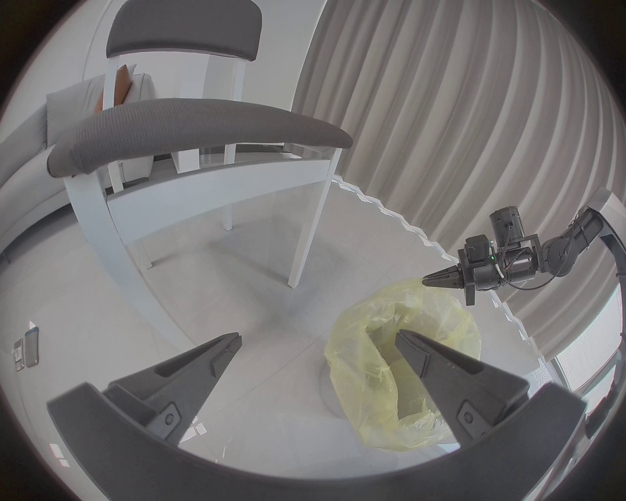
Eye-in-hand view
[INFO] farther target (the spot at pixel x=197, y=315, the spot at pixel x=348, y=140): the spot at pixel x=197, y=315
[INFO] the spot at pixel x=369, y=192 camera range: 136 centimeters
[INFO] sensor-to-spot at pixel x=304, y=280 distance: 58 centimeters
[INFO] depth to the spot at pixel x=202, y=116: 8 centimeters
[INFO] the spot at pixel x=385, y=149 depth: 113 centimeters
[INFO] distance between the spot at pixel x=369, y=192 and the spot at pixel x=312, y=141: 132 centimeters
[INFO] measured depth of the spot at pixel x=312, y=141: 19 centimeters
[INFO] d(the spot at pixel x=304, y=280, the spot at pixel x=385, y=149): 119 centimeters
